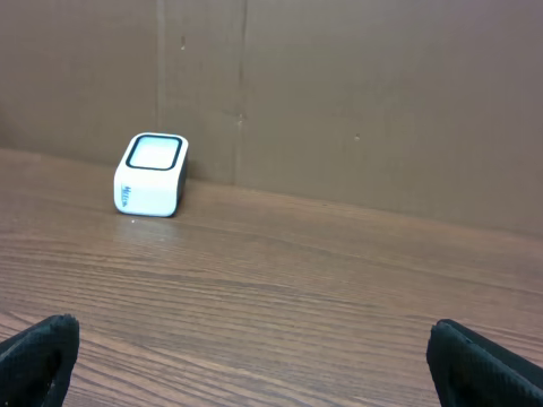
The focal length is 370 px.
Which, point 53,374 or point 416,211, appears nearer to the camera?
point 53,374

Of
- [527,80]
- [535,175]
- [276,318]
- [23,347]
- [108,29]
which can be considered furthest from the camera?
[108,29]

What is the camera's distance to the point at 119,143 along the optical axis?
66.3cm

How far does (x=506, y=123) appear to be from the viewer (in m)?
0.529

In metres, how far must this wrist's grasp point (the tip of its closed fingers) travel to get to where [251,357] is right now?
0.238

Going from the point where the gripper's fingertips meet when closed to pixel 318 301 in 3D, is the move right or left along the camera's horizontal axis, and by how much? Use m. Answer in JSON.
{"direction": "right", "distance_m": 0.054}

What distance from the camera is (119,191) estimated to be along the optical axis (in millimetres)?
497

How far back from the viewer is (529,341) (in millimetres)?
368

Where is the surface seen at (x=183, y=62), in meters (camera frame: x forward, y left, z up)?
(0.582, 0.141, 0.226)

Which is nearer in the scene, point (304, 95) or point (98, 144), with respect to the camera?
point (304, 95)

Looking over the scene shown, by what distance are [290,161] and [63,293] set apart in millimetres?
384

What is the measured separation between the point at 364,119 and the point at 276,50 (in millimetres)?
169

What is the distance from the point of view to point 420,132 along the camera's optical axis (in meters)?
0.555

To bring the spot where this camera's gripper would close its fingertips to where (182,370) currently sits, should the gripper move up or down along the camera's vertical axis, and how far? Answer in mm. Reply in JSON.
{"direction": "down", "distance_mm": 101}

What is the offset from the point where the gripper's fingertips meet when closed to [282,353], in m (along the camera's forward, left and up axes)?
(0.226, -0.014, -0.097)

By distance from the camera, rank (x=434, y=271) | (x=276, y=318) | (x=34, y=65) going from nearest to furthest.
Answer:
(x=276, y=318) < (x=434, y=271) < (x=34, y=65)

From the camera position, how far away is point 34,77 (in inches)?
25.47

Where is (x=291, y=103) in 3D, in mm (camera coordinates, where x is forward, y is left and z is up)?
(575, -30, 156)

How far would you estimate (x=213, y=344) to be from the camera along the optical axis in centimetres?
32.1

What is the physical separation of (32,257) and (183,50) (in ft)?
1.228

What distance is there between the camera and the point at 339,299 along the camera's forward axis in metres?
0.395

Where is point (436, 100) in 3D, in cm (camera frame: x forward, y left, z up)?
(53.4, -23.5, 14.8)

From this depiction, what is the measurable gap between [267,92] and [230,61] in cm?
7.5

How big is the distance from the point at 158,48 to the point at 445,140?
0.467 meters

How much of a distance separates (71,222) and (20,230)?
2.34 inches

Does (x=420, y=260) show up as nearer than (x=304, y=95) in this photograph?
Yes

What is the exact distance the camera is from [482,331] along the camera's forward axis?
1.227ft
